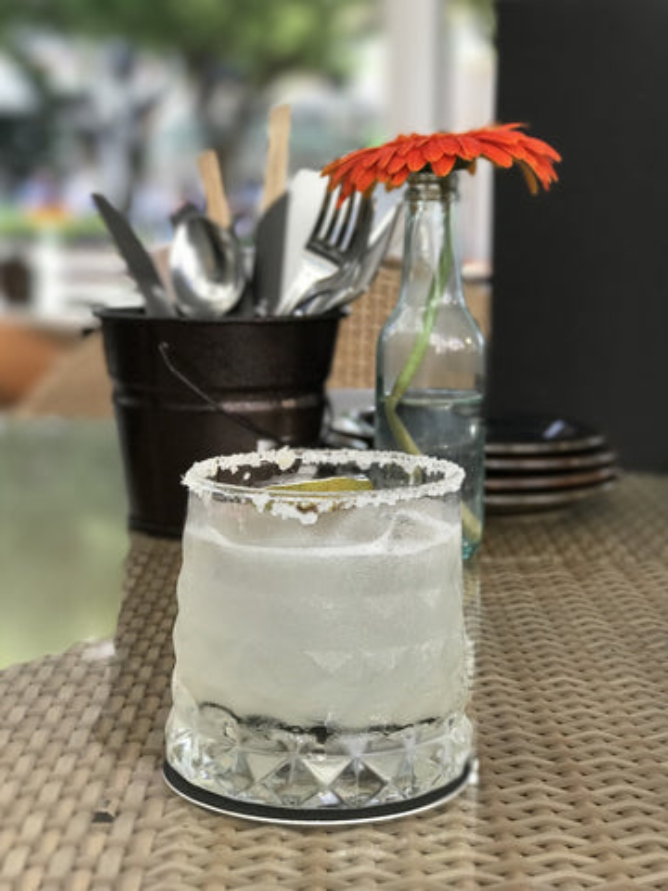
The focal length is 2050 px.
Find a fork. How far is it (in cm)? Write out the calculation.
Location: (329, 247)
Endpoints: (286, 314), (362, 197)
Span in the image = √((362 − 286)² + (314 − 197)²) = 140 px
Real span ≈ 7.3 cm
Distance = focal length × real span ÷ span in the image = 2050 × 7.3 ÷ 140 = 106.9 cm
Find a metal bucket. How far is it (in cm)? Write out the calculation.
Location: (208, 396)
Endpoints: (121, 444), (340, 316)
Span in the image = √((340 − 121)² + (444 − 316)²) = 254 px
Real span ≈ 13.2 cm
Distance = focal length × real span ÷ span in the image = 2050 × 13.2 ÷ 254 = 106.5 cm
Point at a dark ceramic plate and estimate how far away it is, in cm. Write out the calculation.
Location: (542, 498)
Endpoints: (485, 505), (613, 485)
Span in the image = √((613 − 485)² + (505 − 485)²) = 130 px
Real span ≈ 7.0 cm
Distance = focal length × real span ÷ span in the image = 2050 × 7.0 ÷ 130 = 110.4 cm
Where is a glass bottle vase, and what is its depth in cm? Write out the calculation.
Location: (435, 351)
Endpoints: (420, 173), (464, 555)
Span in the image = √((464 − 420)² + (555 − 173)²) = 385 px
Real span ≈ 19.0 cm
Distance = focal length × real span ÷ span in the image = 2050 × 19.0 ÷ 385 = 101.2 cm
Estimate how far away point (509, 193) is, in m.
1.421
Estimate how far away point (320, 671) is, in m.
0.728
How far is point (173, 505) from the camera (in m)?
1.077
